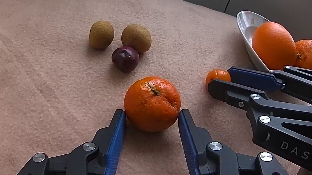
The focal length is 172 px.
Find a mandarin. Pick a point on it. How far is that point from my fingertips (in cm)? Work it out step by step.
Where the fingertips would meet: pixel (152, 114), depth ~ 13.1 cm
Mandarin: pixel (153, 105), depth ~ 10.8 cm
Forward = object depth - fingertip depth = 10.8 - 13.1 = -2.3 cm
Right of the fingertips ~ 0.1 cm
Down from the fingertips ~ -1.2 cm
Distance = sqrt(forward**2 + right**2 + down**2) = sqrt((-2.3)**2 + 0.1**2 + (-1.2)**2) = 2.6 cm
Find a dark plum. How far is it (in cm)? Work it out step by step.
Position in the image: (125, 59)
Edges: (116, 49), (135, 68)
Apparent size = sqrt((135 - 116)**2 + (68 - 49)**2) = 27 px
Physical size ~ 2.4 cm
Depth = focal length * physical size / apparent size = 172 * 2.4 / 27 = 15.3 cm
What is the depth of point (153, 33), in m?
0.192
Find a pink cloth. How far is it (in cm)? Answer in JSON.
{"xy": [16, 80], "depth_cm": 11.2}
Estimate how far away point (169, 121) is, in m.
0.112
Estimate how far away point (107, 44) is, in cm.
15.7
